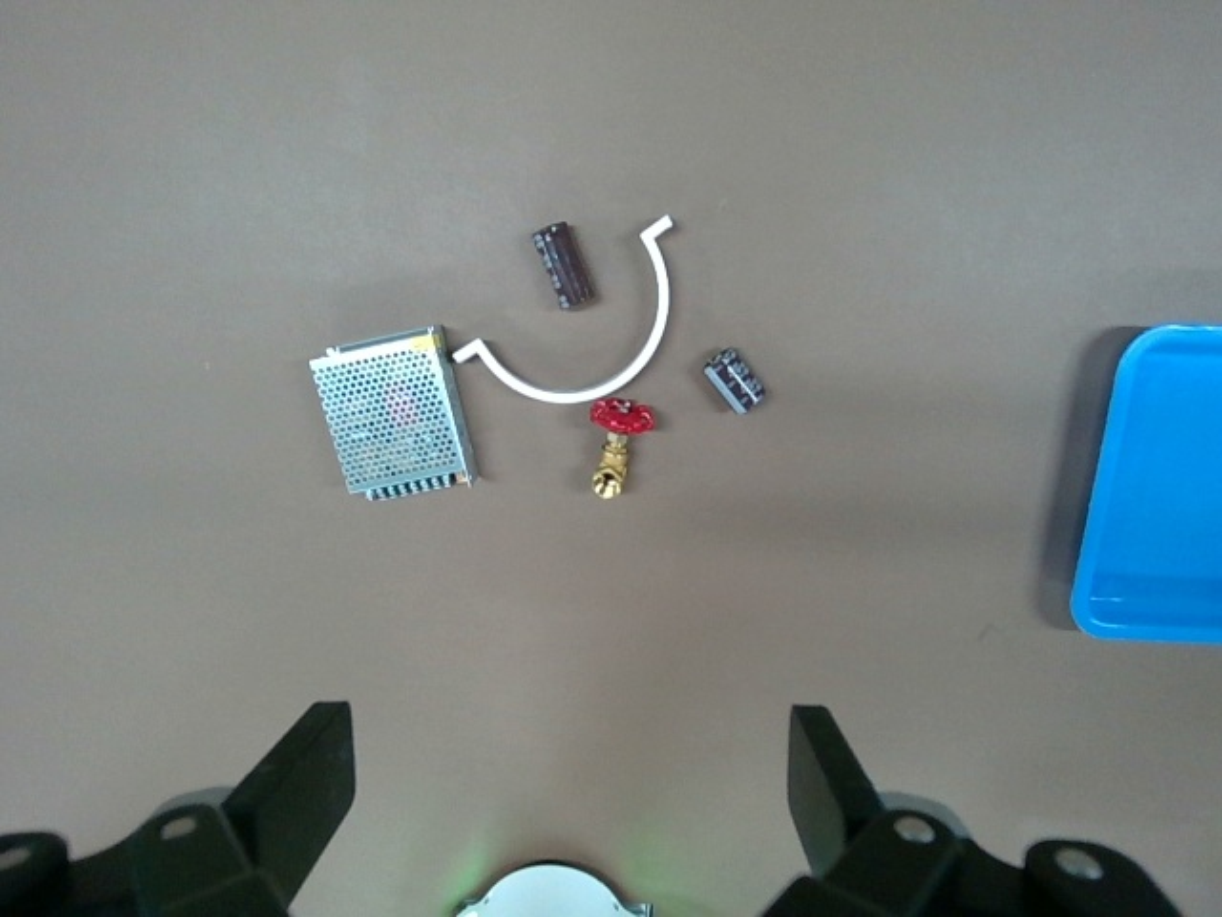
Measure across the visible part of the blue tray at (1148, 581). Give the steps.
Actual span ≈ 25.8 cm
Edges: (1146, 333), (1146, 639)
Span in the image = 639 - 333 = 306 px
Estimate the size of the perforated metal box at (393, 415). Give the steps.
Actual span ≈ 12.4 cm
Edges: (375, 341), (412, 493)
Span in the image = √((412 - 375)² + (493 - 341)²) = 156 px
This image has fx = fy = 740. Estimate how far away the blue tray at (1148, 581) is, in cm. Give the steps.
Distance from the camera = focal length × actual span / span in the image = 740 × 25.8 / 306 = 62.4 cm
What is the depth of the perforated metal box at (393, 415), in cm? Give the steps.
Distance from the camera = focal length × actual span / span in the image = 740 × 12.4 / 156 = 58.8 cm
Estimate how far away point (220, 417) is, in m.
0.616
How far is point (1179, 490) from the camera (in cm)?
62.2
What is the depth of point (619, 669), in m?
0.670
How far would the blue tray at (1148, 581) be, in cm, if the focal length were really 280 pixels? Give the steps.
Distance from the camera = focal length × actual span / span in the image = 280 × 25.8 / 306 = 23.6 cm
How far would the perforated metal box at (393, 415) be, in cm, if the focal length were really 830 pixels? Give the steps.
Distance from the camera = focal length × actual span / span in the image = 830 × 12.4 / 156 = 66.0 cm
